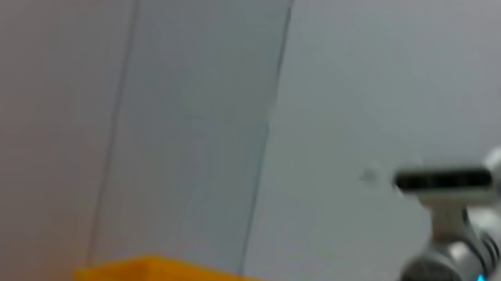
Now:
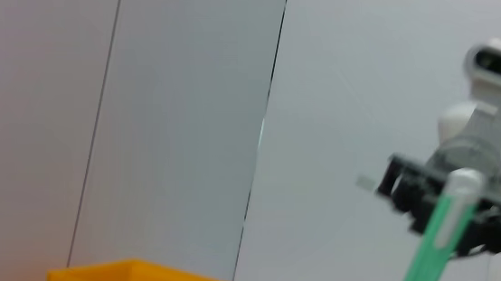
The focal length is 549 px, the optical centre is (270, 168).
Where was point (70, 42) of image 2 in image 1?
[84, 52]
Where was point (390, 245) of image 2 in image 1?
[391, 233]
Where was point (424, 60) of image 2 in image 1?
[422, 53]
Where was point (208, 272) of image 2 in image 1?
[217, 262]
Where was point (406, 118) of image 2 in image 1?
[405, 110]
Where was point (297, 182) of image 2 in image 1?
[300, 174]
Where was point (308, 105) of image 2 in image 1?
[310, 99]
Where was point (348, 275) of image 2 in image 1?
[352, 262]
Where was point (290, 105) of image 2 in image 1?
[292, 99]
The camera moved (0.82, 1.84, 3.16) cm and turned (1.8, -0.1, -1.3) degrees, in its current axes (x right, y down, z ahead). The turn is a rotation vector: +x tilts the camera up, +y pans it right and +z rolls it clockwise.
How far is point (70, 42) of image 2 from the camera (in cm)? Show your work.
Same point in image 1: (84, 52)
Lens distortion: small
Corrected for the turn = (84, 52) rotated by (-1.8, 0.1, 1.3) degrees = (89, 66)
Shift in y = 66 - 42 = 24 px
Pixels from centre = 66 - 168 = -102 px
Depth = (focal length × move down - pixels from centre × move ahead) / shift = (549 × 1.84 - (-102) × 3.16) / 24 = (1010.16 - (-322.32)) / 24 = 1332.48 / 24 = 55.5 cm
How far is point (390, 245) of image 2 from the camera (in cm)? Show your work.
Same point in image 1: (391, 233)
Lens distortion: small
Corrected for the turn = (391, 233) rotated by (-1.8, 0.1, 1.3) degrees = (391, 253)
Shift in y = 253 - 245 = 8 px, too small to triangulate
Depth ≈ 87.7 cm
